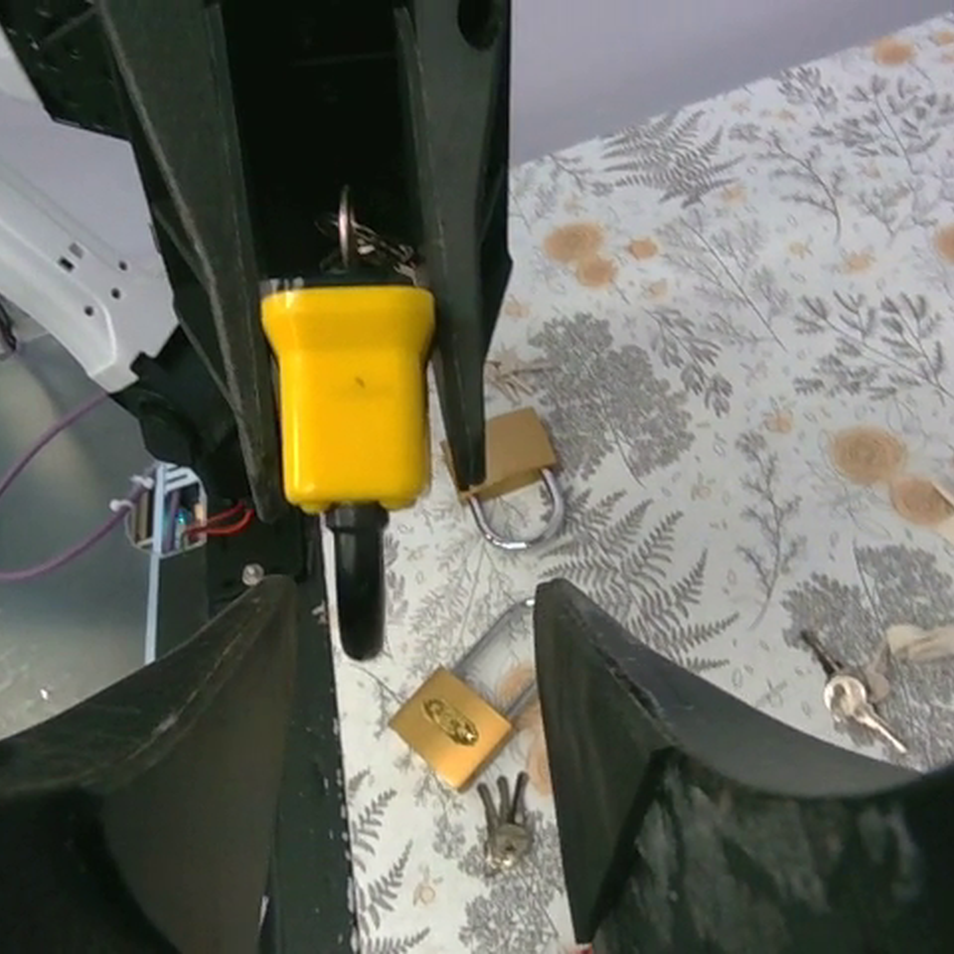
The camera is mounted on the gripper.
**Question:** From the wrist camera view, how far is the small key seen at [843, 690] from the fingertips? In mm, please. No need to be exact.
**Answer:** 357 millimetres

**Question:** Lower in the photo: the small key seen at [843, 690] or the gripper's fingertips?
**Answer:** The small key seen at [843, 690]

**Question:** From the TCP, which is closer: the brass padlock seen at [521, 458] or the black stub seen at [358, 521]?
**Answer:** The black stub

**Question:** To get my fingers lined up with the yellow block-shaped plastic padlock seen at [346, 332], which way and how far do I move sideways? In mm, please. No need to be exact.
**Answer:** Left 11 millimetres

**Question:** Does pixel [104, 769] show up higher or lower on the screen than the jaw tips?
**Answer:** Lower

